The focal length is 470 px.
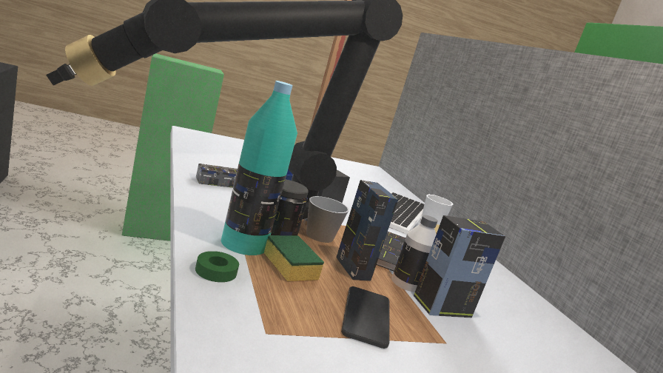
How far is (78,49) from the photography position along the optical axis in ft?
2.682

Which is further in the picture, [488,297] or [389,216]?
[488,297]

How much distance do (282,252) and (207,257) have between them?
12.8 cm

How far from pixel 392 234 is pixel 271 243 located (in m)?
0.376

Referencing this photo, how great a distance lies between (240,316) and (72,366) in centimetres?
100.8

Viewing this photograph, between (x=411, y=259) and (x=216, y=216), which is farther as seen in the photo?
(x=216, y=216)

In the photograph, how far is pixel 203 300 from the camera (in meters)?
0.691

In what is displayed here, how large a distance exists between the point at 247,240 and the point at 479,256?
41.1 centimetres

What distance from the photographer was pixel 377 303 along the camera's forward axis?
80.8 centimetres

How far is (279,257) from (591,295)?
635mm

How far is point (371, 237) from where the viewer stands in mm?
864

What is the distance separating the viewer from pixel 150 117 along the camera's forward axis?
2.047 meters

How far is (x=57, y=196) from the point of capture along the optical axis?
7.834ft

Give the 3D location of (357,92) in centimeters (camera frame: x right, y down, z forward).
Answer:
(5.8, -21.3, 108.2)

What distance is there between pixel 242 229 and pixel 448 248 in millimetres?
364

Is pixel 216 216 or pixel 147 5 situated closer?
pixel 147 5

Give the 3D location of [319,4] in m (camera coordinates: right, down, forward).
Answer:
(-0.025, -0.368, 0.961)

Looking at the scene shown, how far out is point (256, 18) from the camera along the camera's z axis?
0.892 m

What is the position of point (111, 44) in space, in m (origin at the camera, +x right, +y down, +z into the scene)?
(-0.382, -0.247, 0.822)

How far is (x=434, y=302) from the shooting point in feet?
2.724

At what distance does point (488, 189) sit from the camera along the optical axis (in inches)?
50.76
